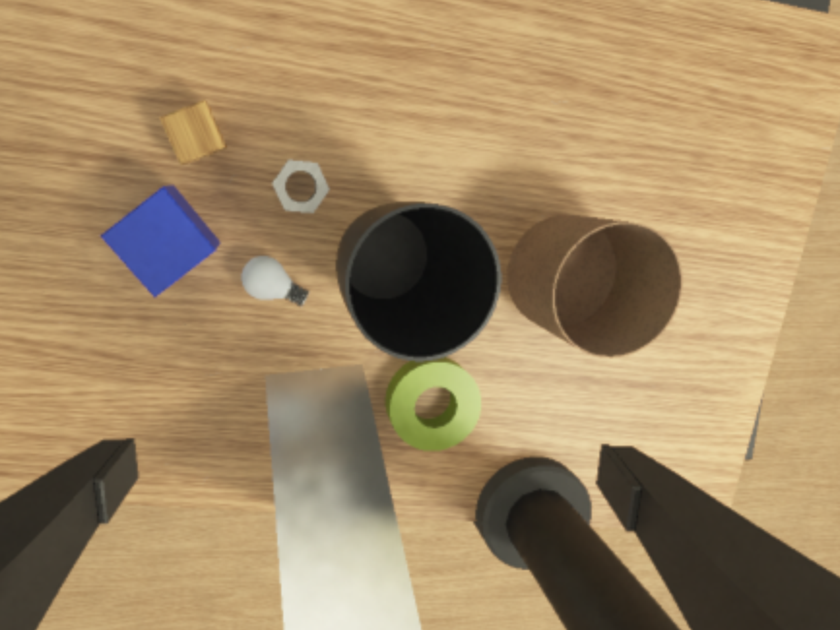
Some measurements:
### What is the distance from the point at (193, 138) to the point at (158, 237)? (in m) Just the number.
0.064

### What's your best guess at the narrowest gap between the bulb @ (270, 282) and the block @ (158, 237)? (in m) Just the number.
0.021

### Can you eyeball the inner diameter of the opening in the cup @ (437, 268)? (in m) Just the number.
0.079

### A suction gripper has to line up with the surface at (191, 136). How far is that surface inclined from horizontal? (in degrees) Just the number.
0

